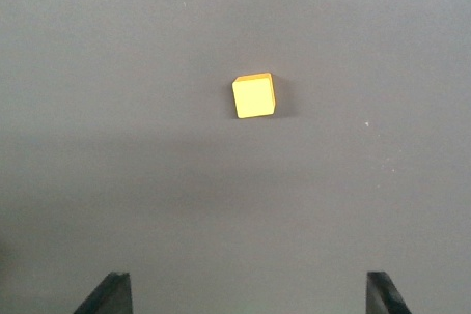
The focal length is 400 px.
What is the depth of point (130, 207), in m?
0.658
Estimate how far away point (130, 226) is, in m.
0.668
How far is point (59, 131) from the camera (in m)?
0.627
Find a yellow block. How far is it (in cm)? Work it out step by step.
Location: (254, 90)
Edge pixels: (251, 74), (257, 115)
Apparent span = √((257 − 251)² + (115 − 74)²) = 41 px
True span ≈ 5.7 cm
Distance from the camera = focal length × true span / apparent span = 400 × 5.7 / 41 = 55.6 cm
